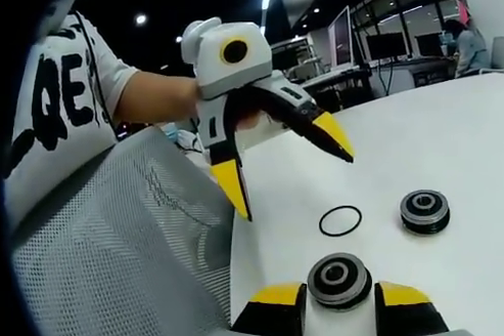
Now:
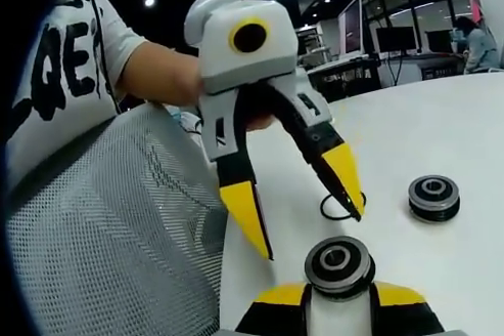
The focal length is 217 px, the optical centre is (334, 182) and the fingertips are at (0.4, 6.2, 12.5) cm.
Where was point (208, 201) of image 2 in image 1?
[208, 219]
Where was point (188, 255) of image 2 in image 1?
[193, 272]
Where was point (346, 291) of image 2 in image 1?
[346, 302]
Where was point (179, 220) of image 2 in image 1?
[181, 237]
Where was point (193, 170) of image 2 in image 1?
[193, 189]
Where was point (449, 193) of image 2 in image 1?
[439, 206]
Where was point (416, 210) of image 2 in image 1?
[408, 224]
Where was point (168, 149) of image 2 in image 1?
[167, 169]
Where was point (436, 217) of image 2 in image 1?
[427, 230]
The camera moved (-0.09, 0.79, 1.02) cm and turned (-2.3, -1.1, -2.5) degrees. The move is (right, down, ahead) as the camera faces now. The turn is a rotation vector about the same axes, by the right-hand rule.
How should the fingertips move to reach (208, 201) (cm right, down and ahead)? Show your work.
In image 1: (208, 219)
Lens distortion: too large to triangulate
Depth by eye ≈ 23.9 cm
Right of the camera ≈ -15.9 cm
Down from the camera ≈ 2.4 cm
From the fingertips = (right, down, depth) - fingertips = (-15.9, 2.4, 23.9) - (0.4, 6.2, 12.5) = (-16.3, -3.8, 11.4) cm
Between the fingers? no
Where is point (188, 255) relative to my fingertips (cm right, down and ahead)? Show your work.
In image 1: (193, 272)
Lens distortion: too large to triangulate
Depth by eye ≈ 16.4 cm
Right of the camera ≈ -13.9 cm
Down from the camera ≈ 7.0 cm
From the fingertips = (right, down, depth) - fingertips = (-13.9, 7.0, 16.4) - (0.4, 6.2, 12.5) = (-14.3, 0.8, 3.9) cm
Between the fingers? no
